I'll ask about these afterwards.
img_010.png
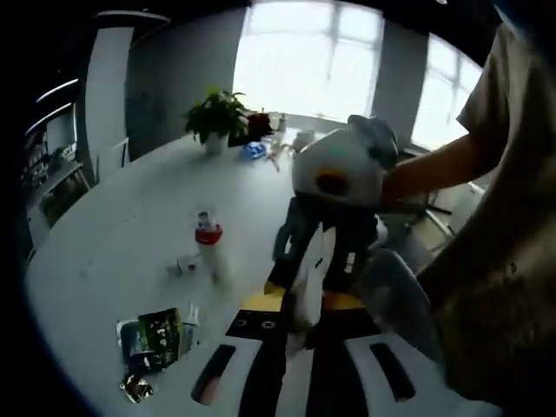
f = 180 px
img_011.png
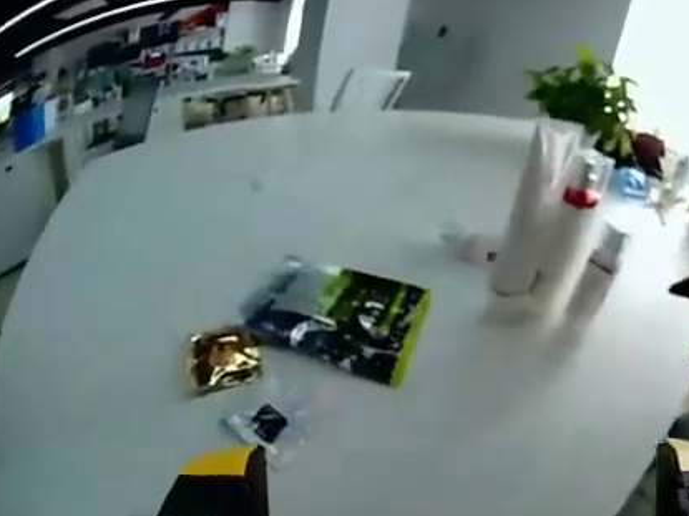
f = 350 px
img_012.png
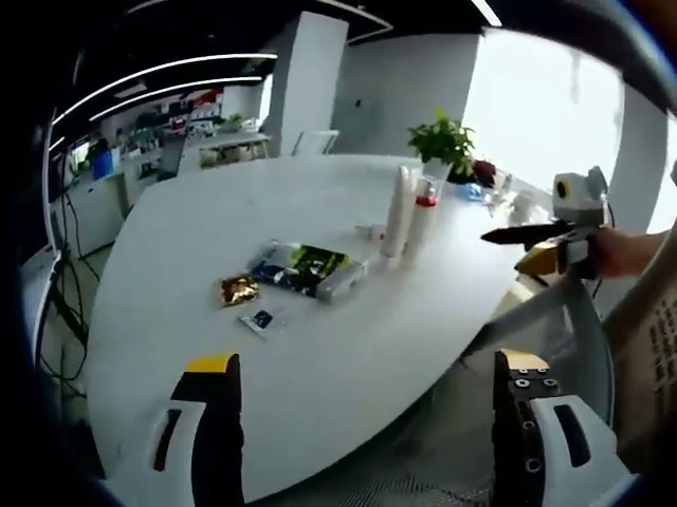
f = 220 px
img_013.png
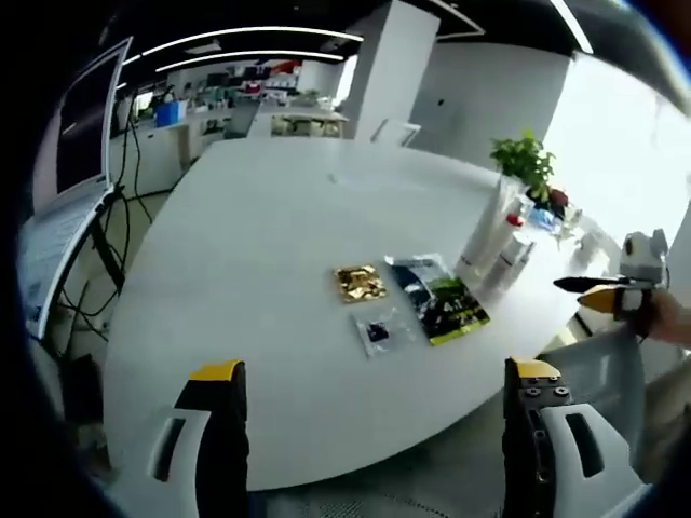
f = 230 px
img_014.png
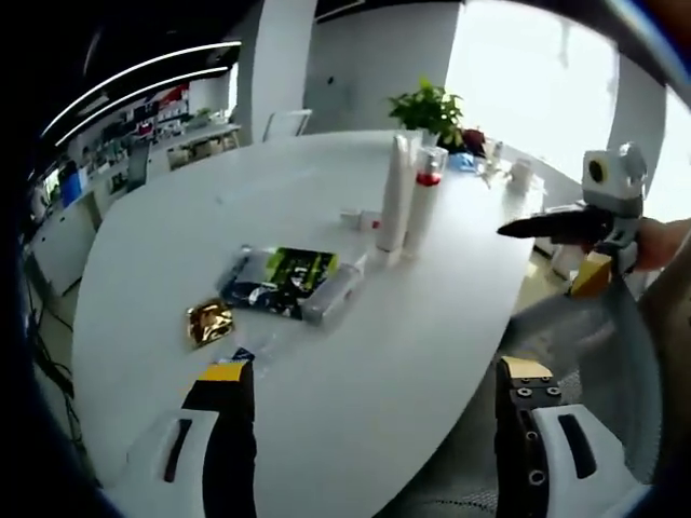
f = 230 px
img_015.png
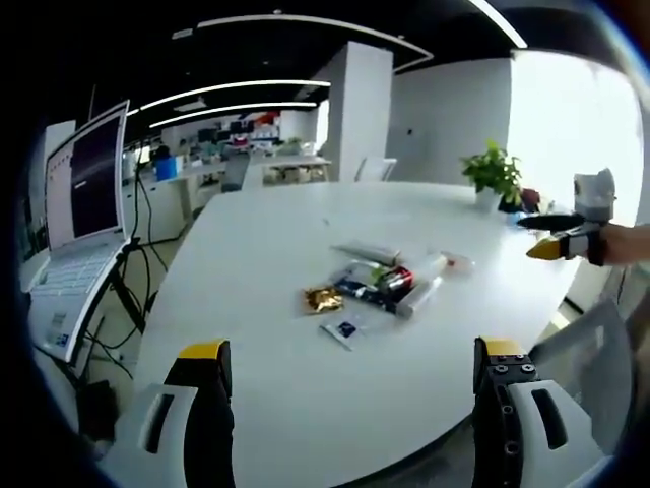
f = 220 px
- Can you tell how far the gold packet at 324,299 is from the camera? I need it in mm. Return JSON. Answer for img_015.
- {"answer_mm": 343}
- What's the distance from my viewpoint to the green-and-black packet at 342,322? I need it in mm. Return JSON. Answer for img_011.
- {"answer_mm": 295}
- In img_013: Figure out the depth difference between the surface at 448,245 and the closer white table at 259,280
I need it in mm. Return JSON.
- {"answer_mm": 168}
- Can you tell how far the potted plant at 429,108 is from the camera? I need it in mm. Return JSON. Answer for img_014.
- {"answer_mm": 802}
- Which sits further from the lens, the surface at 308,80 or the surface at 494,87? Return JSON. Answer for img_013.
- {"answer": "surface at 308,80"}
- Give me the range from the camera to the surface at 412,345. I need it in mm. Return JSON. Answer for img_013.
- {"answer_mm": 256}
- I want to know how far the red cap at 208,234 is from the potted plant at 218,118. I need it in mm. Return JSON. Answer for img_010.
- {"answer_mm": 789}
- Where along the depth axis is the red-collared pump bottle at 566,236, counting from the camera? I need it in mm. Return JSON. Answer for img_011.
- {"answer_mm": 260}
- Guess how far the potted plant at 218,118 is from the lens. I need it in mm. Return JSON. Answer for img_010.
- {"answer_mm": 782}
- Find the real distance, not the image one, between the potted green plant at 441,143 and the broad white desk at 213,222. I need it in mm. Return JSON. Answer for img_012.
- {"answer_mm": 998}
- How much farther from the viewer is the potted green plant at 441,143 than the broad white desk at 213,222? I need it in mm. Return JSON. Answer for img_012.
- {"answer_mm": 477}
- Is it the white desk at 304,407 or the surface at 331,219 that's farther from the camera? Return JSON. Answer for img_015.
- {"answer": "surface at 331,219"}
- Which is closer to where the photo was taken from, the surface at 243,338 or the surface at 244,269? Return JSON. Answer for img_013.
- {"answer": "surface at 243,338"}
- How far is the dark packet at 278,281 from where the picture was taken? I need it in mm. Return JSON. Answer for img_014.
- {"answer_mm": 279}
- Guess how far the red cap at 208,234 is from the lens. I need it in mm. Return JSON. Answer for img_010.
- {"answer_mm": 242}
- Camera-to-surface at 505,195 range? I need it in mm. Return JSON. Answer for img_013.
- {"answer_mm": 276}
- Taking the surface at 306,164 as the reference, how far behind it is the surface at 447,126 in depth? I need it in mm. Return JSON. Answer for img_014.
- {"answer_mm": 175}
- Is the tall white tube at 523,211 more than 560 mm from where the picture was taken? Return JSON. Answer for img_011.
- {"answer": false}
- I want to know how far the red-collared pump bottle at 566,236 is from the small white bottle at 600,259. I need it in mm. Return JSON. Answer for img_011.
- {"answer_mm": 37}
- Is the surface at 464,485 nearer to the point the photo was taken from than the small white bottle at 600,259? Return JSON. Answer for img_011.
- {"answer": true}
